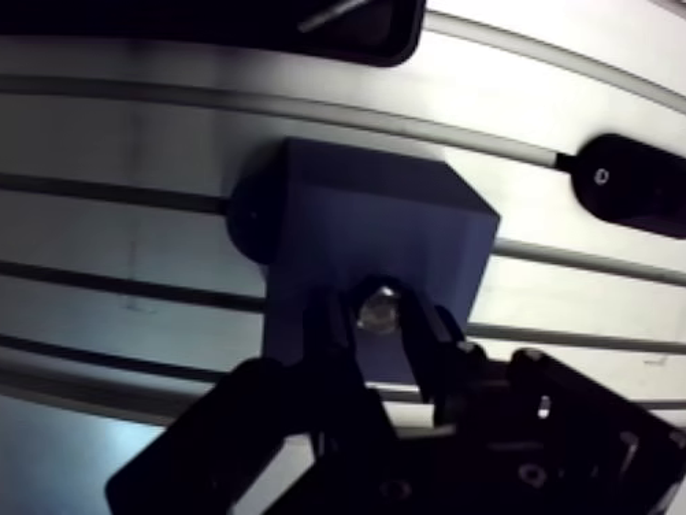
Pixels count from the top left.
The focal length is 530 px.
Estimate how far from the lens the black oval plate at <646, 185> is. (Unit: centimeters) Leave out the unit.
23.0
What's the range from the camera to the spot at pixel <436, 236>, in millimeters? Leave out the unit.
176
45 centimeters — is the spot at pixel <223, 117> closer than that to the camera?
yes
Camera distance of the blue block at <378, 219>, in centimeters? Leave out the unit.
17.2
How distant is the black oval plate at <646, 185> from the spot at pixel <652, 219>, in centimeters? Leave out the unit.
1.7
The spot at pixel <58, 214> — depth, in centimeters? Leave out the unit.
23.1
